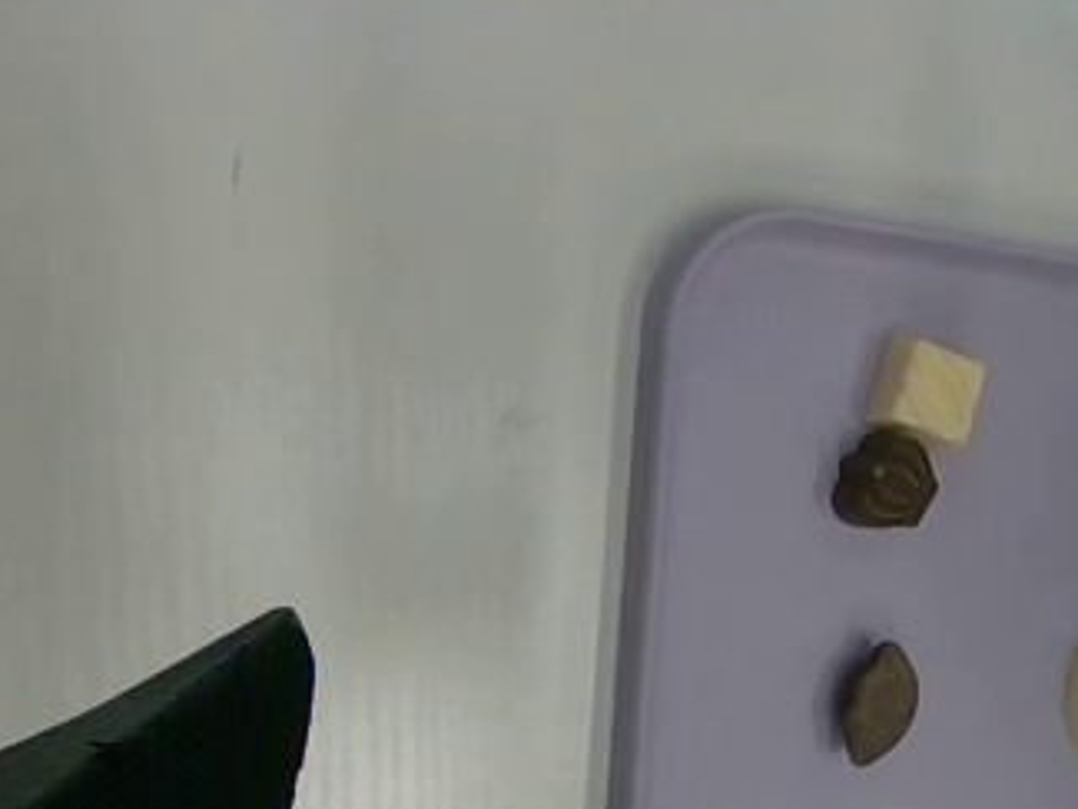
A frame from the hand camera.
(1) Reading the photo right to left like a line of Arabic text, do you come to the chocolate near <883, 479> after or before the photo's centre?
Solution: Before.
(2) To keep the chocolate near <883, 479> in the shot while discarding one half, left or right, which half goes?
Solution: Left.
